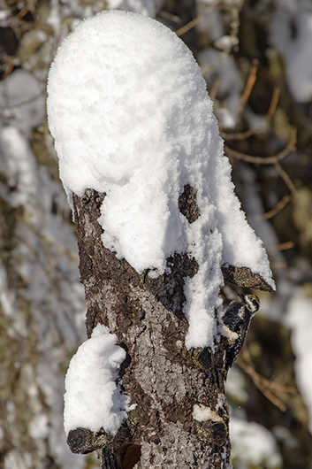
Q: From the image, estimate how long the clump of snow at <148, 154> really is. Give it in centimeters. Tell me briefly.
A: About 81.2 cm, I think.
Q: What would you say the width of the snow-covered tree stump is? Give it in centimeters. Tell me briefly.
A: That'd be about 42.2 cm.
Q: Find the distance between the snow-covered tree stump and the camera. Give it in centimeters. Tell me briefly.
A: 105.7 cm.
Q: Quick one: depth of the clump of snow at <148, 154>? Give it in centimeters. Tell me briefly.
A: The clump of snow at <148, 154> sits about 109.1 cm away.
